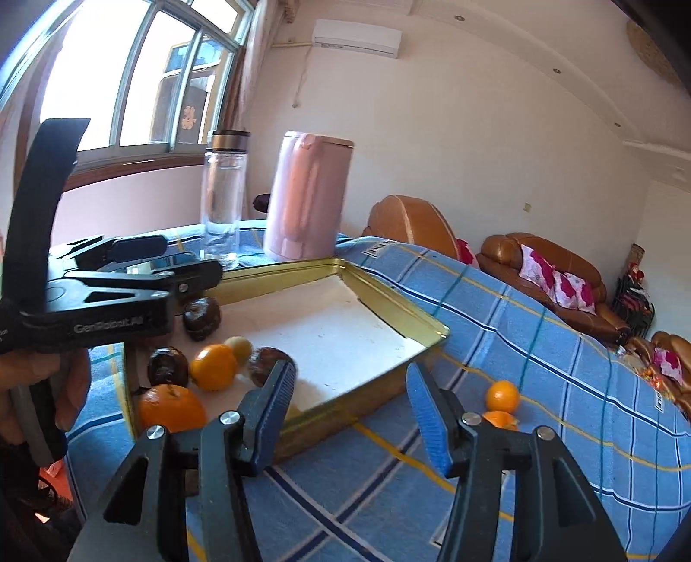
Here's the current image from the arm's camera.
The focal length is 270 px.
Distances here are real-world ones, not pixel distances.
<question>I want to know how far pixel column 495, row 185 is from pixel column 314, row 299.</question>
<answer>8.7 feet.</answer>
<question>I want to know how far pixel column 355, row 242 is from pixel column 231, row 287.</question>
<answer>1.0 feet.</answer>
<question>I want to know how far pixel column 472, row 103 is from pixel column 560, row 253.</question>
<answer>6.0 feet.</answer>
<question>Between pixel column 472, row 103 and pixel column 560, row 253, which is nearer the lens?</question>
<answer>Pixel column 472, row 103.</answer>
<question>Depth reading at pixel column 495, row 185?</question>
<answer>7.2 feet.</answer>
